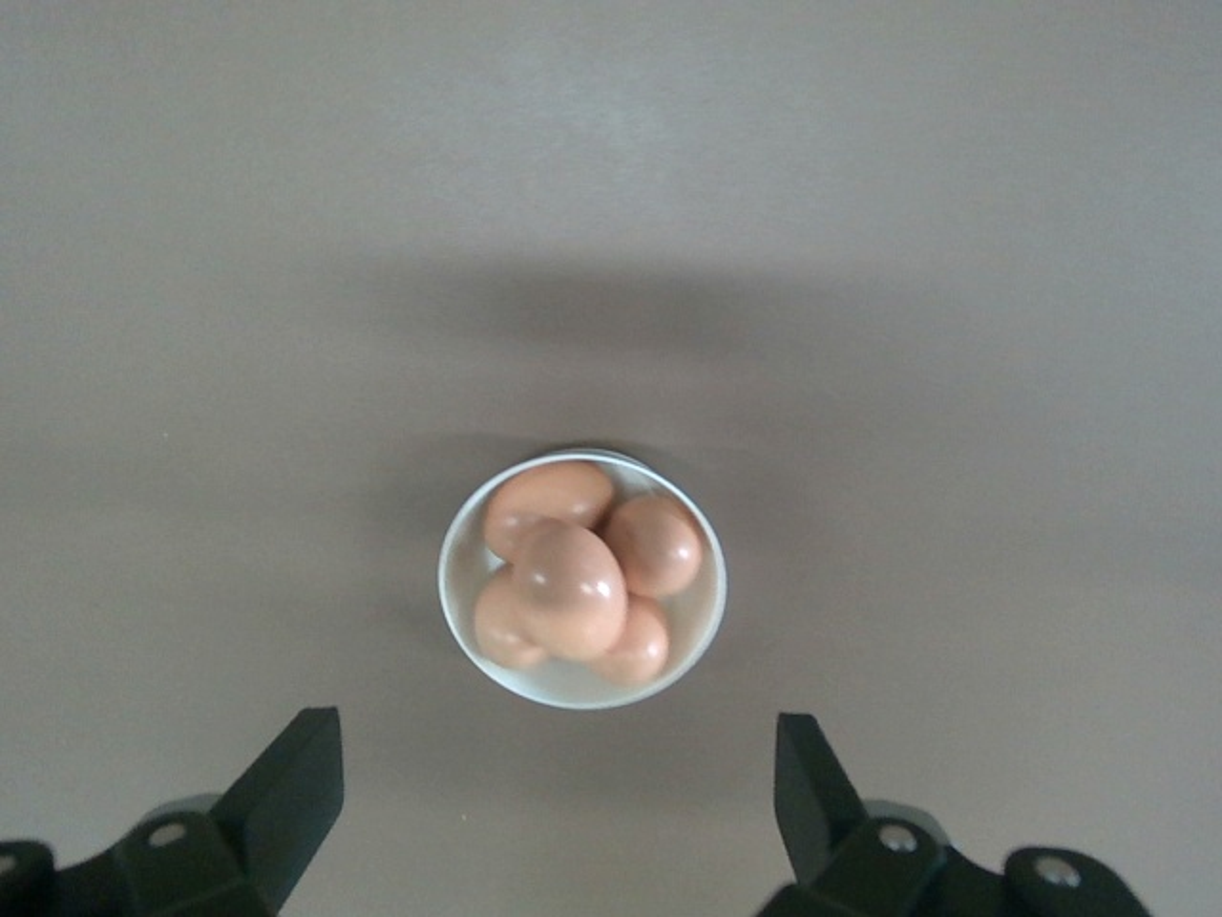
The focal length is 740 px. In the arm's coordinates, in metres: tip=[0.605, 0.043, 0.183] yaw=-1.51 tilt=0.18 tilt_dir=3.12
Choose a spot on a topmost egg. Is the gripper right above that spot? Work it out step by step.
Topmost egg: pixel (569, 491)
Going straight down, the gripper lands at: (591, 497)
Error right in the picture: about -0.009 m
Error up in the picture: about 0.004 m
Picture right, in the arm's axes = (cos(yaw), sin(yaw)) = (cos(-1.51), sin(-1.51)) = (0.061, -0.998)
Picture up, in the arm's axes = (-sin(yaw), cos(yaw)) = (0.998, 0.061)
Move = error right * picture right + error up * picture up = -0.009 * (0.061, -0.998) + 0.004 * (0.998, 0.061) = (0.003, 0.009) m
New position = tip + move = (0.605, 0.043) + (0.003, 0.009) = (0.608, 0.052) m
Length of the move = sqrt(0.003^2 + 0.009^2) = 0.009 m
Lined up (within 0.02 m)? 0.009 < 0.02, so yes
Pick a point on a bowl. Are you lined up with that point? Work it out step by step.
Bowl: pixel (558, 682)
Going straight down, the gripper lands at: (591, 497)
Error right in the picture: about -0.016 m
Error up in the picture: about -0.088 m
Picture right, in the arm's axes = (cos(yaw), sin(yaw)) = (cos(-1.51), sin(-1.51)) = (0.061, -0.998)
Picture up, in the arm's axes = (-sin(yaw), cos(yaw)) = (0.998, 0.061)
Move = error right * picture right + error up * picture up = -0.016 * (0.061, -0.998) + (-0.088) * (0.998, 0.061) = (-0.089, 0.011) m
New position = tip + move = (0.605, 0.043) + (-0.089, 0.011) = (0.516, 0.054) m
Length of the move = sqrt((-0.089)^2 + 0.011^2) = 0.090 m
Lined up (within 0.02 m)? 0.090 >= 0.02, so no
